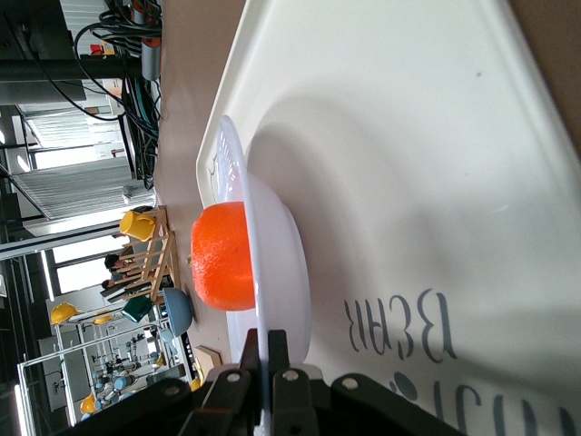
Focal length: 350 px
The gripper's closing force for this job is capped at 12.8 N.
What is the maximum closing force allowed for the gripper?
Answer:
The maximum closing force allowed is 12.8 N.
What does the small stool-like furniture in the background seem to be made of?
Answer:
It seems to be made of wood.
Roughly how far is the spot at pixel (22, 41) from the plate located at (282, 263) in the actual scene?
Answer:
~0.774 m
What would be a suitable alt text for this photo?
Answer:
A black gripper holds a white dish by a bright orange, round object, next to a white tray with dark lettering.
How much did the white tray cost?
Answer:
Can't tell from the photo.
